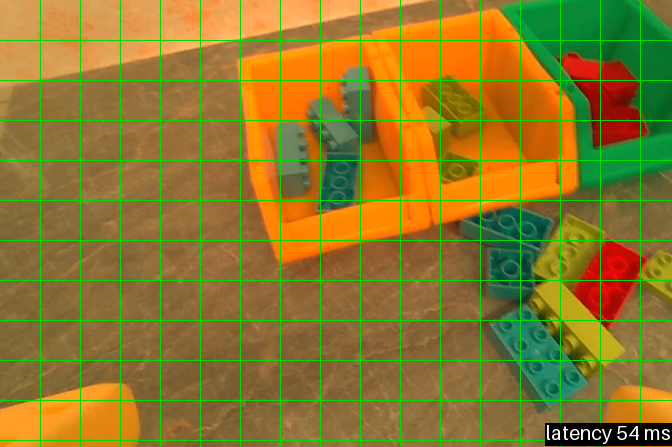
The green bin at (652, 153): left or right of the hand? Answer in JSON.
{"estimate": "right"}
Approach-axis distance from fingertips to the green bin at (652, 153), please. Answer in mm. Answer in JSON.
{"estimate_mm": 296}
